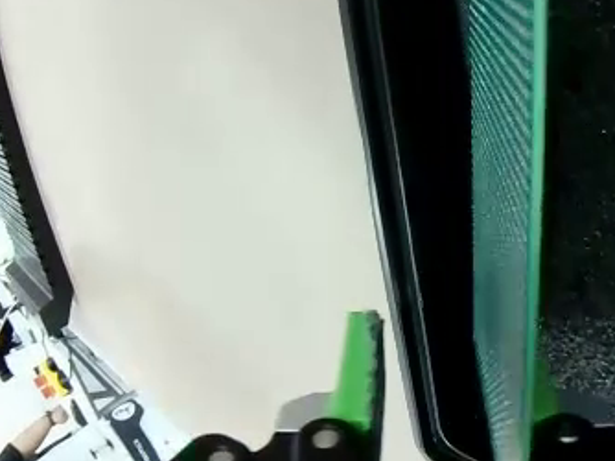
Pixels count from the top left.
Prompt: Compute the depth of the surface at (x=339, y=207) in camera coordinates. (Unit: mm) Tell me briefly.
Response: 251 mm or so.

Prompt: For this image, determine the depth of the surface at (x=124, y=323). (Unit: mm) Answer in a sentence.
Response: I'd estimate 586 mm.

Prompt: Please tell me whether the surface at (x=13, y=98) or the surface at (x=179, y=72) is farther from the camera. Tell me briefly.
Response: The surface at (x=13, y=98), I'd say.

